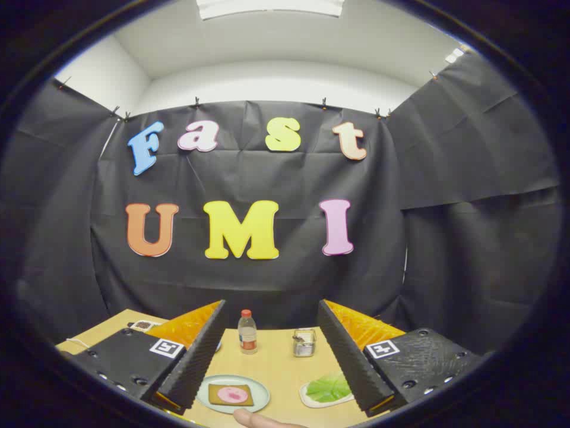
> Please report the distance between the lens and the spot at pixel (279, 166).
[A] 482 mm
[B] 959 mm
[B]
> How much larger is the depth of the spot at pixel (337, 87) than that of the spot at pixel (234, 229)?
[A] 423 mm
[B] 236 mm
[B]
> What's the depth to the spot at pixel (386, 181)?
[A] 1583 mm
[B] 1013 mm
[B]
> From this vantage point, how far off is the spot at pixel (164, 147)?
[A] 884 mm
[B] 531 mm
[A]
